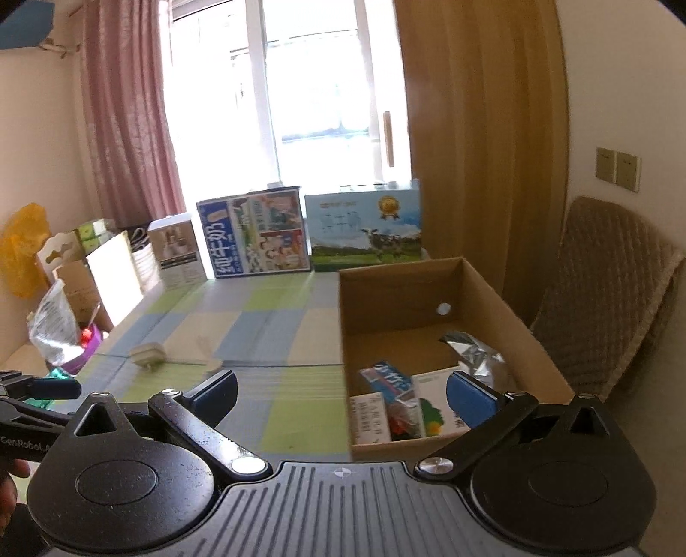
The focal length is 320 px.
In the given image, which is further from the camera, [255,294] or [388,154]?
[388,154]

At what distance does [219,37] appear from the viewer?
4.358 ft

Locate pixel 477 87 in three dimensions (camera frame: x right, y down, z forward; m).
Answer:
(0.352, -0.541, 0.644)

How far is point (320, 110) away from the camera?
1590 mm

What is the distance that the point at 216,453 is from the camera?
60 mm

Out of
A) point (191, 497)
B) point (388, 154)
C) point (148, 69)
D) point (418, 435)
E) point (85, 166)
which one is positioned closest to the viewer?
point (191, 497)

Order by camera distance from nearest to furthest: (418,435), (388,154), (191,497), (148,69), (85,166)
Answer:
1. (191,497)
2. (418,435)
3. (388,154)
4. (148,69)
5. (85,166)

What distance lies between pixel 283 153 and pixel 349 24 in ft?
2.89

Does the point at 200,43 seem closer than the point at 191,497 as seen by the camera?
No

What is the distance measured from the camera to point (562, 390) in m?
0.24

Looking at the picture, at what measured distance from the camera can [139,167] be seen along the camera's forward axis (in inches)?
58.13

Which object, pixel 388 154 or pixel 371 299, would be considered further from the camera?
pixel 388 154

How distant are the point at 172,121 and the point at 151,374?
5.033 ft

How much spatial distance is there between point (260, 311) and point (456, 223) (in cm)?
56.8

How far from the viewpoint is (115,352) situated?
581mm

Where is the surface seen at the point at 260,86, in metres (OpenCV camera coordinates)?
(-0.450, -1.186, 1.491)

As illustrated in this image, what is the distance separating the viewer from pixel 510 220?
82.0 centimetres

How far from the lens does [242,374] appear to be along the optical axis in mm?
507

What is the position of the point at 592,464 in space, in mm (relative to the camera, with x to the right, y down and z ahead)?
(54, 36, 46)

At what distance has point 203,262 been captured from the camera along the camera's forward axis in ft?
2.74

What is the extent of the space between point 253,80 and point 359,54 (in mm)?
611

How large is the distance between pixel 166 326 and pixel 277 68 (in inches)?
62.58

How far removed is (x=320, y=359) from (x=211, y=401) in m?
0.43
